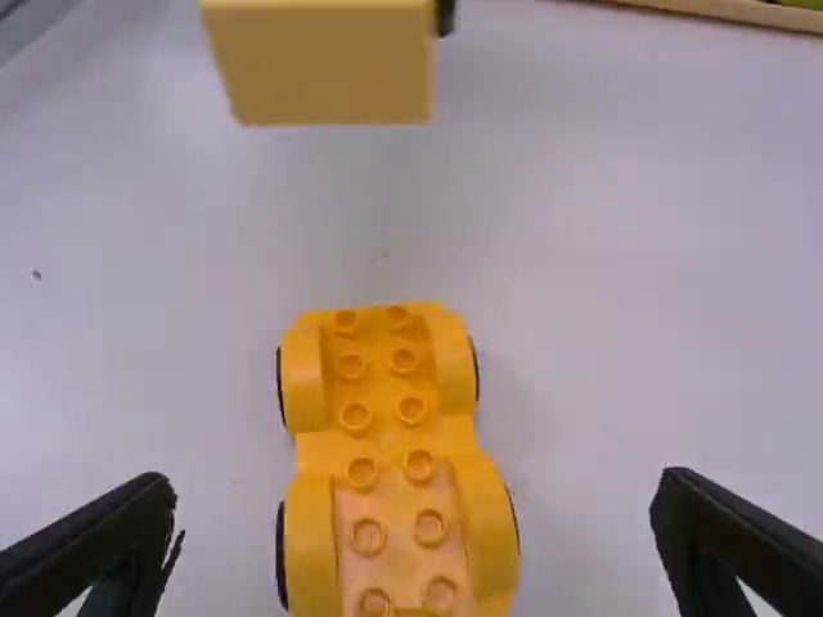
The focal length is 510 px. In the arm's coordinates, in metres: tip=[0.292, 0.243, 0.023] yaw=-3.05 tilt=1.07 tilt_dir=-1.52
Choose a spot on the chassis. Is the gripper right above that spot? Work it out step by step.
Chassis: at (386, 450)
Going straight down, the gripper lands at: (406, 540)
Offset right in the image ≈ -0.006 m
Offset up in the image ≈ 0.024 m
Image right, in the arm's axes = (cos(yaw), sin(yaw)) = (cos(-3.05), sin(-3.05)) = (-0.996, -0.091)
Image up, in the arm's axes = (-sin(yaw), cos(yaw)) = (0.091, -0.996)
Move = offset right · image right + offset up · image up = -0.006 · (-0.996, -0.091) + 0.024 · (0.091, -0.996) = (0.008, -0.023) m
Target = tip + move = (0.292, 0.243) + (0.008, -0.023) = (0.300, 0.220) m
Distance to move = √(0.008² + (-0.023)²) = 0.024 m
Lined up (within 0.02 m)? 0.024 ≥ 0.02, so no
